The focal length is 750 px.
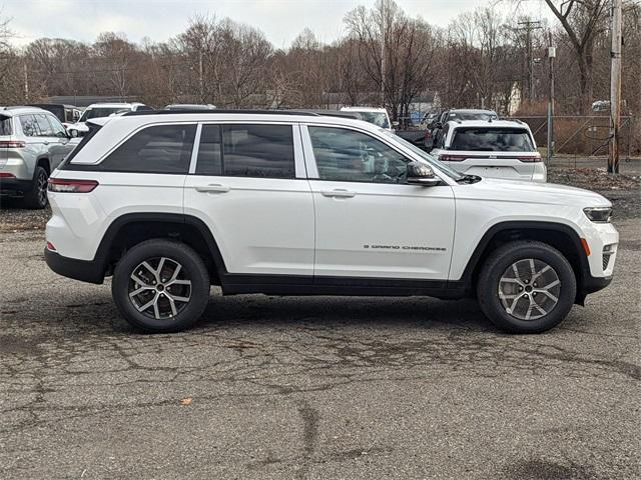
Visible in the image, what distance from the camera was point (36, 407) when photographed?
4617mm

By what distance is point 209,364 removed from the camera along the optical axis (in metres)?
5.40

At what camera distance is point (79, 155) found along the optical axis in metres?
6.21

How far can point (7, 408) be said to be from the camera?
4594 millimetres

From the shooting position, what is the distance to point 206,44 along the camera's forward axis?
29344mm

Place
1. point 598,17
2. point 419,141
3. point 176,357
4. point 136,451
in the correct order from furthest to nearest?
point 598,17
point 419,141
point 176,357
point 136,451

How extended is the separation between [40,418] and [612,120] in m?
20.1

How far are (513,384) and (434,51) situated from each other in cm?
2723

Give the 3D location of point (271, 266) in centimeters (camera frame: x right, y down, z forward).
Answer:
(-39, 22, 611)

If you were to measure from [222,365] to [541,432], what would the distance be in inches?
89.3

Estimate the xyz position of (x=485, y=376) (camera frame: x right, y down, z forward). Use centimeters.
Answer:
(112, 93, 513)

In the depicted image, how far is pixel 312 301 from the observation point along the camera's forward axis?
7418 millimetres

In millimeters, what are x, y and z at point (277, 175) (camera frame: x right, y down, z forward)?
(-347, -526, 6129)

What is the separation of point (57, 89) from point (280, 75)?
43275mm

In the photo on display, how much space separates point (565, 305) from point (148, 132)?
3.69m

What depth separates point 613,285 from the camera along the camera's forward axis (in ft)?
26.4

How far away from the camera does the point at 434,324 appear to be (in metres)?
6.54

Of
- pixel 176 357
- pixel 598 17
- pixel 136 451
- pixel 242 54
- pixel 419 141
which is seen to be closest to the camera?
pixel 136 451

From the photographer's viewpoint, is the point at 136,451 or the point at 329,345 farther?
the point at 329,345

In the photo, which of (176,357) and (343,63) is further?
(343,63)

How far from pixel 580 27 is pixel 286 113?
40630mm

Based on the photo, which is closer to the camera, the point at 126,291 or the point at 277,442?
the point at 277,442

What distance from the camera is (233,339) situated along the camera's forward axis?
604 cm
